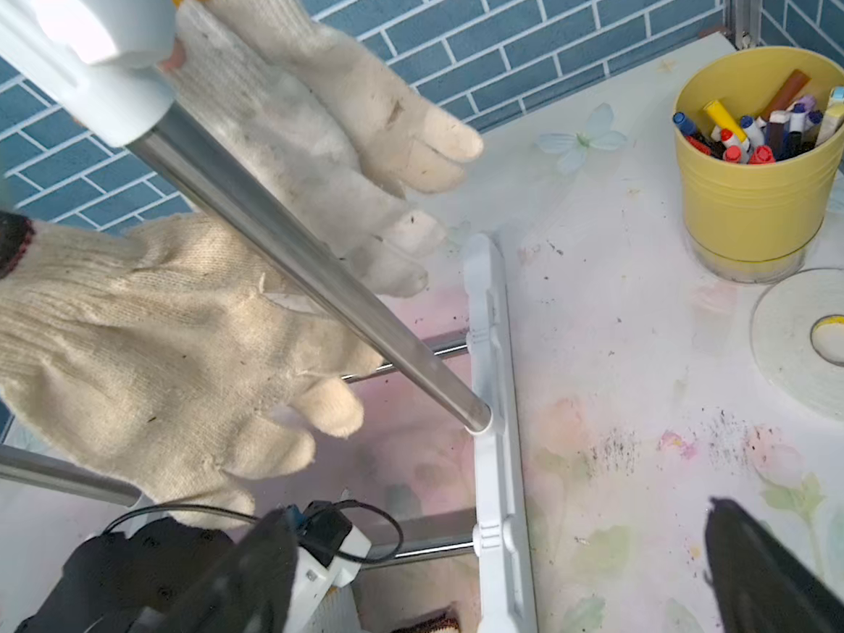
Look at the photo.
**Question:** How far apart are the fingertips and the stained cream glove seen at column 131, row 345? Measure in mm.
**Answer:** About 204 mm straight-line.

